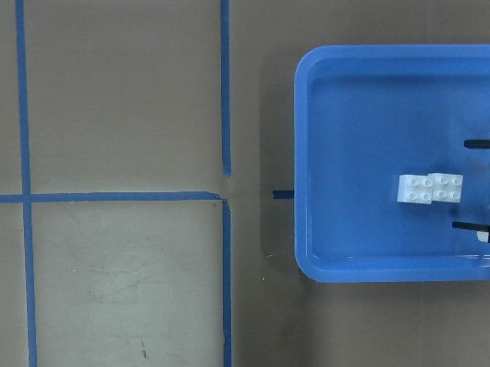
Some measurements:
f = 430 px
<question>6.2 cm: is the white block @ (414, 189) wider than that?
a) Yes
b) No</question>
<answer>b</answer>
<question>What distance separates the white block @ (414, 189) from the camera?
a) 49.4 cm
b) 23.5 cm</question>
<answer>a</answer>
